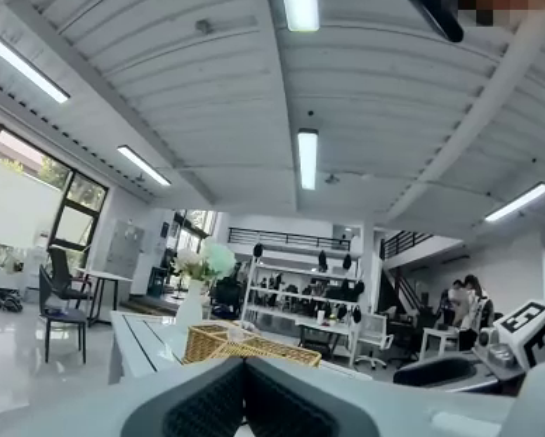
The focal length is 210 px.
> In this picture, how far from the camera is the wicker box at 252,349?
roughly 0.36 m
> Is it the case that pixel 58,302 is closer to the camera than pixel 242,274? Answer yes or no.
yes
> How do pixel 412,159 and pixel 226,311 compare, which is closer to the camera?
pixel 412,159
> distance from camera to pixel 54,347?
roughly 1.21 m
